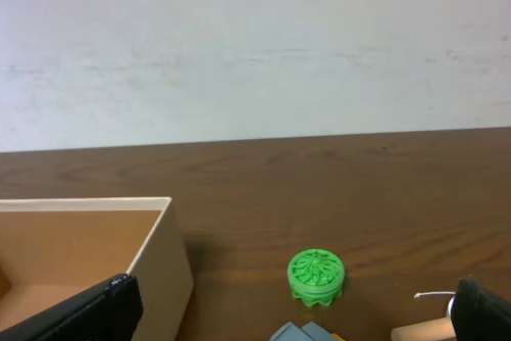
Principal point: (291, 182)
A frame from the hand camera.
1. Assuming the axes x forward, y left, z up, what is the location of the wooden handle in centimetres relative to the camera?
[25.2, -10.4, -11.5]
2. The camera defines the axes x forward, y left, z up. What's the position of the green ribbed disc relative to it in centimetres?
[29.8, -2.2, -7.8]
